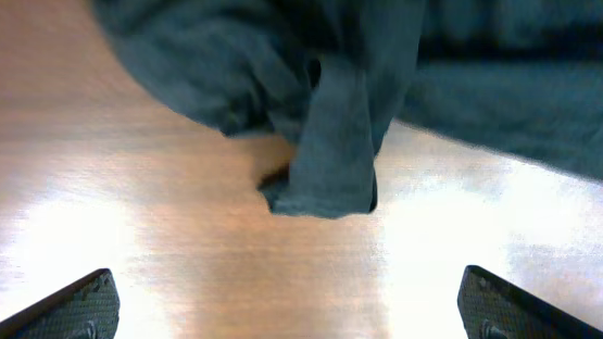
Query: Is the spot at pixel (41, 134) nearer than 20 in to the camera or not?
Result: yes
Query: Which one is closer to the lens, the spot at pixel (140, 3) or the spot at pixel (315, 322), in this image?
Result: the spot at pixel (140, 3)
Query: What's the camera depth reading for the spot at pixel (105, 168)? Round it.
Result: 11 in
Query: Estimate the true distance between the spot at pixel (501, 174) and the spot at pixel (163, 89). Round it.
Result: 11 in
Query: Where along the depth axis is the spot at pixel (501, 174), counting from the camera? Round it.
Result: 12 in
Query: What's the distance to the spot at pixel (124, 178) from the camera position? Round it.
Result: 11 in
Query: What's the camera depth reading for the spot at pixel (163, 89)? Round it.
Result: 10 in
